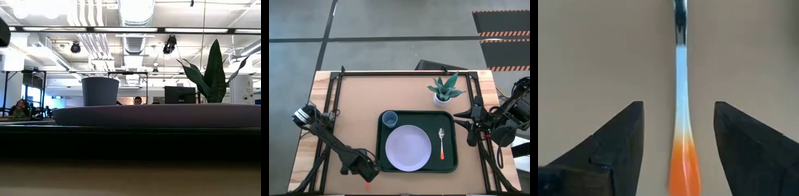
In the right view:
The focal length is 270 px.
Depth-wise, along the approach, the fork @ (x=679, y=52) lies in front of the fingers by 4.0cm.
